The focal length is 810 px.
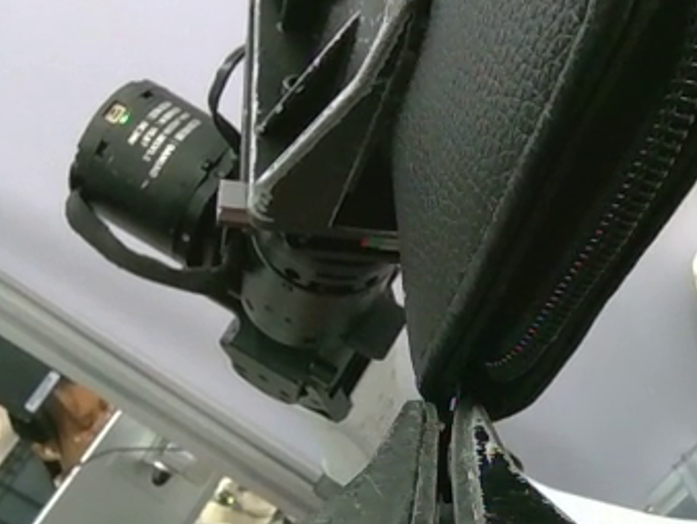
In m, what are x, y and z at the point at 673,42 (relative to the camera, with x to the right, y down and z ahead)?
(0.033, -0.023, 0.081)

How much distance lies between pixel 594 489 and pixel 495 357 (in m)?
0.647

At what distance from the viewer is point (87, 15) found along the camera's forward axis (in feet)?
1.931

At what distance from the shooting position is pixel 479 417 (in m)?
0.128

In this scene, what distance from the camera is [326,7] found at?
0.709 ft

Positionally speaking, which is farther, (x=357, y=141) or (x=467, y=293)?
(x=357, y=141)

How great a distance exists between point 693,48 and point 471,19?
0.153 feet

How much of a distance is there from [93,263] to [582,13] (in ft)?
1.961

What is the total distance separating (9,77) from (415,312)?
0.537 meters

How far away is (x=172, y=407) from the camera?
0.643 metres

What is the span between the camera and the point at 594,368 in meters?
0.668

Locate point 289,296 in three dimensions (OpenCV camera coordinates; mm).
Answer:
(-21, 13, 305)

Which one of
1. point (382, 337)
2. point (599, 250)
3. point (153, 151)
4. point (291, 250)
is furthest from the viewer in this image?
point (382, 337)

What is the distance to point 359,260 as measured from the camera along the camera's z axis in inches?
10.83

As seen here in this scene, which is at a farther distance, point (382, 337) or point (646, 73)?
point (382, 337)

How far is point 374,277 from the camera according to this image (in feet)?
0.955

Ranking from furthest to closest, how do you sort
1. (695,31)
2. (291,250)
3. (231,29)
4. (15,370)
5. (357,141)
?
(15,370) → (231,29) → (291,250) → (357,141) → (695,31)

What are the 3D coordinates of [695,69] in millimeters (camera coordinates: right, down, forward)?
(36, -20, 82)

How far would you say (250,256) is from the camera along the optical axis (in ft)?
1.020

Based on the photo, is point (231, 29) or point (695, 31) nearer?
point (695, 31)

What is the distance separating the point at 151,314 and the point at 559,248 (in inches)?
22.67

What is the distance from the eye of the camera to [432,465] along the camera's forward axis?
11.0cm

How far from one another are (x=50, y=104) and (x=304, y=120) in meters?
0.449
